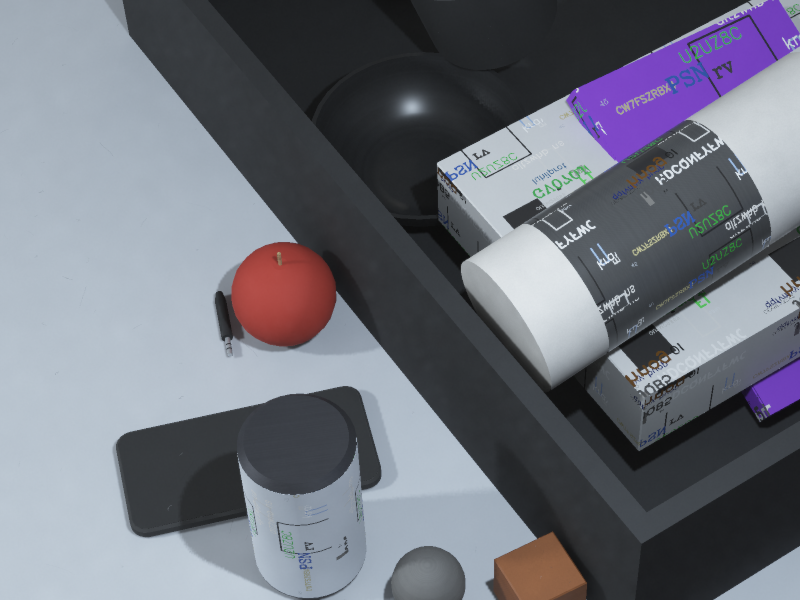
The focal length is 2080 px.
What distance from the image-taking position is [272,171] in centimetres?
135.3

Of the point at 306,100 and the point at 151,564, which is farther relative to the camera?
the point at 306,100

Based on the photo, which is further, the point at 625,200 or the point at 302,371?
the point at 302,371

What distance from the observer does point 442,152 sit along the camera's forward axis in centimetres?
141.3

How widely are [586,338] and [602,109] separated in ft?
0.65

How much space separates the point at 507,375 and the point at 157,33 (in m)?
0.42

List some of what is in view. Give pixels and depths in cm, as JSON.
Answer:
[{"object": "plug", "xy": [224, 321], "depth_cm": 133.1}, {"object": "bowl", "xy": [413, 125], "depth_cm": 142.7}]

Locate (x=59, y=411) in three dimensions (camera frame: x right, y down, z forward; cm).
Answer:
(-21.3, 7.0, 130.2)

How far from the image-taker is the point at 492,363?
45.88 inches

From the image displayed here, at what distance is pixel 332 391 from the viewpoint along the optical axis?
129.4 centimetres

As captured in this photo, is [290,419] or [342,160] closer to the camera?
[290,419]

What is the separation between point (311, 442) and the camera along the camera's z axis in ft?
3.72

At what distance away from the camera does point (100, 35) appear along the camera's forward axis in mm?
1503

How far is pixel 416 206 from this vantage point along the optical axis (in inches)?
54.52

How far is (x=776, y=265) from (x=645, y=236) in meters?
0.12

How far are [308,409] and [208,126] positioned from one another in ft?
1.14

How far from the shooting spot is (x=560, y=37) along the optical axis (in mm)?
1482

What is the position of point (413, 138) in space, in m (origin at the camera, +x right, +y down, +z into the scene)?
(0.009, -0.110, 1.422)
